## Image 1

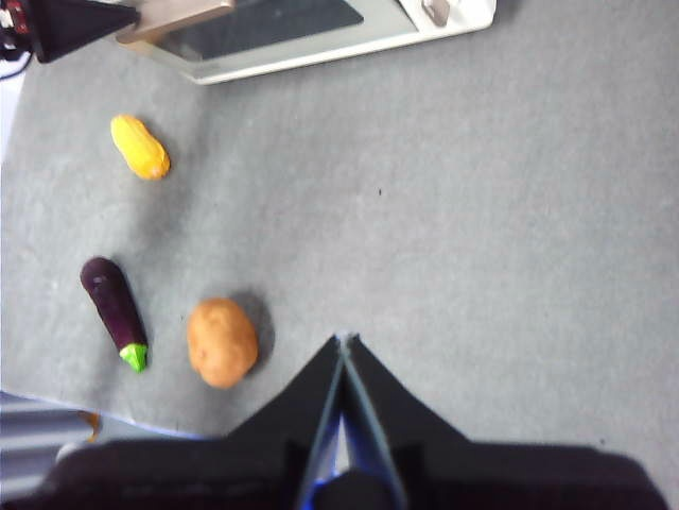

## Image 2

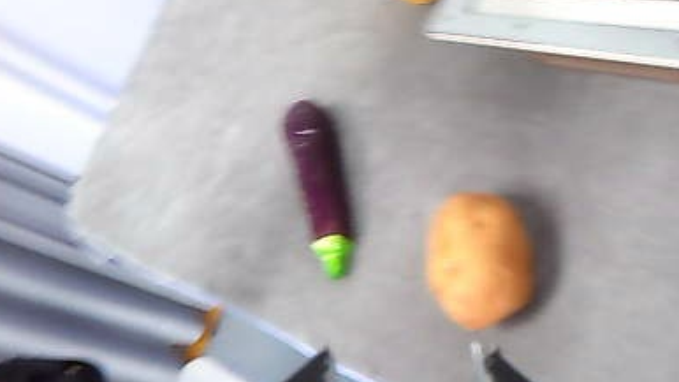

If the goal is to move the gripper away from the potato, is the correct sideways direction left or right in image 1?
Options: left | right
right
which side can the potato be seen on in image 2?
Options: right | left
right
